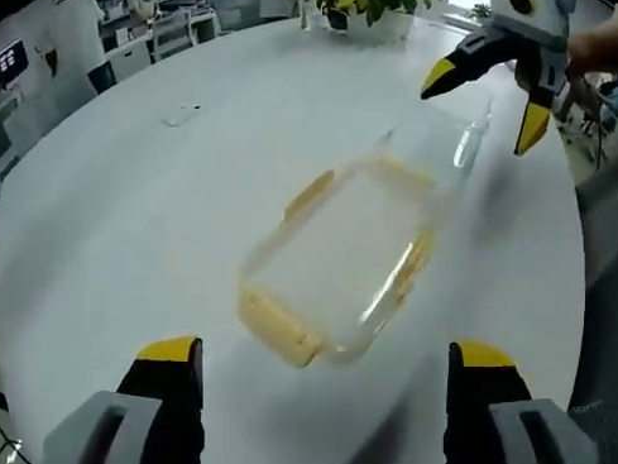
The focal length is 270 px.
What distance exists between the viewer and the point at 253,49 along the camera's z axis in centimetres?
61.2

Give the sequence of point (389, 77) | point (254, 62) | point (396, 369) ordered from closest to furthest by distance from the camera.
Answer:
point (396, 369) < point (389, 77) < point (254, 62)

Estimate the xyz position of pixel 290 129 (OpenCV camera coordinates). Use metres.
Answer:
(-0.025, -0.129, 0.322)

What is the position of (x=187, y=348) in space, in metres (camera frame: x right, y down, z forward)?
(-0.049, 0.046, 0.092)

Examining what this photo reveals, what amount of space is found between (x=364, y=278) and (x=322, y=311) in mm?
40

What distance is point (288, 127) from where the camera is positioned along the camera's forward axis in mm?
327

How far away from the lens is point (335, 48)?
0.58m

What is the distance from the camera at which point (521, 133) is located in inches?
5.69

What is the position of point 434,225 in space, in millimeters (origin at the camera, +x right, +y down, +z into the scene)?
(110, -5, 219)

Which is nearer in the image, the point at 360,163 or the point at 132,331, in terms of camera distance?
the point at 132,331

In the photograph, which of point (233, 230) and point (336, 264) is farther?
point (233, 230)

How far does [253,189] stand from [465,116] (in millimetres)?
347

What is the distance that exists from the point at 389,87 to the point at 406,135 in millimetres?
163

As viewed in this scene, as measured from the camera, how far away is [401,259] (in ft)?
0.66

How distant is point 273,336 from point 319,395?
4.9cm

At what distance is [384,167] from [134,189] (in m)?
0.29

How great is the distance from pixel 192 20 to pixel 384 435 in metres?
3.35

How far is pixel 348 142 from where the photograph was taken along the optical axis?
0.986ft

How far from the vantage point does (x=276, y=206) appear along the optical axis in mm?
242

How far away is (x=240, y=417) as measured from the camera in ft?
0.45

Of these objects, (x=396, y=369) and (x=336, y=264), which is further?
(x=336, y=264)

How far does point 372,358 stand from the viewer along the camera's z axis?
15.8cm

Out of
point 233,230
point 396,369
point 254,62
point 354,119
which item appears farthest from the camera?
point 254,62
